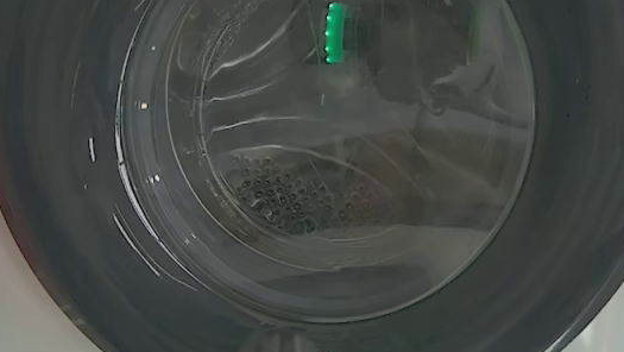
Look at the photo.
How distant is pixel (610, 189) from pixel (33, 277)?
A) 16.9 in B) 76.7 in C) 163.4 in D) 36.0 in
A) 16.9 in
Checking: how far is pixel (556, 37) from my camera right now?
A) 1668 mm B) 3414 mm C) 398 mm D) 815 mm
C) 398 mm
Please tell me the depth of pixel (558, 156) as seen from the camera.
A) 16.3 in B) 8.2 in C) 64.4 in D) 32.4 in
A) 16.3 in
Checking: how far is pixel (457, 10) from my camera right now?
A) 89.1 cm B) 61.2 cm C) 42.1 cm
C) 42.1 cm
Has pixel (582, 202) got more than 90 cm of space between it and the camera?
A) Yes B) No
B) No
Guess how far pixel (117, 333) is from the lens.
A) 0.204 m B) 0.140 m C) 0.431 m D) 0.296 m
C) 0.431 m
